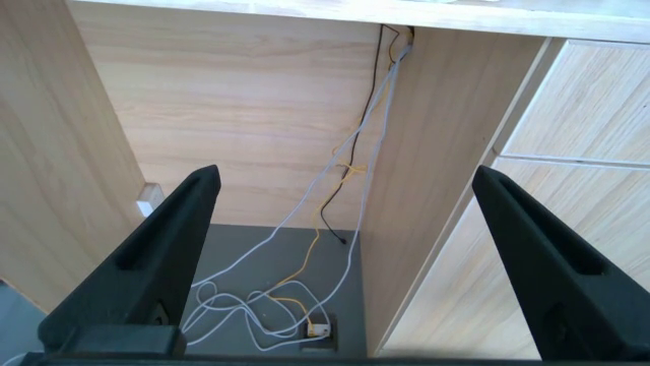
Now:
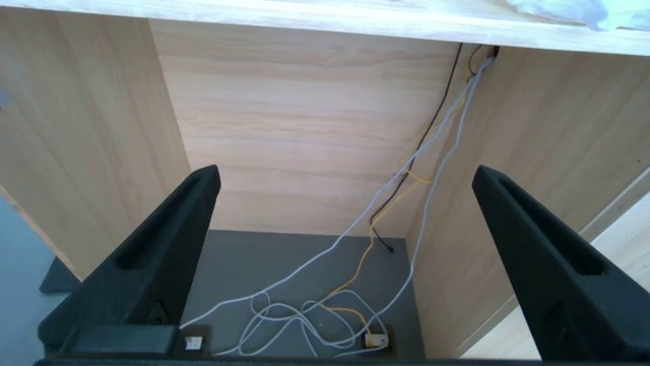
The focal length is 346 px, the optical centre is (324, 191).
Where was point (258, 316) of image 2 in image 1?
[203, 306]
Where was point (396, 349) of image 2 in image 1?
[337, 338]
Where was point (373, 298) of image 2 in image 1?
[320, 289]
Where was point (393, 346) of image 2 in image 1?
[335, 335]
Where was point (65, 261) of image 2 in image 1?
out of view
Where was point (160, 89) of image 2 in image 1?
[91, 79]
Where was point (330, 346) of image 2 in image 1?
[271, 335]
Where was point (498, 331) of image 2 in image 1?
[409, 318]
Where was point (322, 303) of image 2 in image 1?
[268, 293]
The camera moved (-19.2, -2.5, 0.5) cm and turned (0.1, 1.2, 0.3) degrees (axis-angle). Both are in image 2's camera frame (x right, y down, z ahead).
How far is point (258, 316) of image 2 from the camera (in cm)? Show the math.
Match in image 1: (203, 306)
Lens distortion: small
Without the rotation = (203, 306) rotated by (-0.1, -1.2, -0.3) degrees = (195, 308)
Disparity in x = 195 − 258 = -63 px
Pixels from centre = 195 − 324 = -129 px
Depth = (focal length × move right − pixels from centre × move ahead) / disparity = (346 × (-19.2) − (-129) × 0.5) / (-63) = (-6643.2 − (-64.5)) / (-63) = -6578.7 / (-63) = 104.4 cm
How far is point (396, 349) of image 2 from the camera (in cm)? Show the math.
Match in image 1: (337, 338)
Lens distortion: small
Without the rotation = (337, 338) rotated by (-0.1, -1.2, -0.3) degrees = (331, 339)
Disparity in x = 331 − 396 = -65 px
Pixels from centre = 331 − 324 = 7 px
Depth = (focal length × move right − pixels from centre × move ahead) / disparity = (346 × (-19.2) − 7 × 0.5) / (-65) = (-6643.2 − 3.5) / (-65) = -6646.7 / (-65) = 102.3 cm
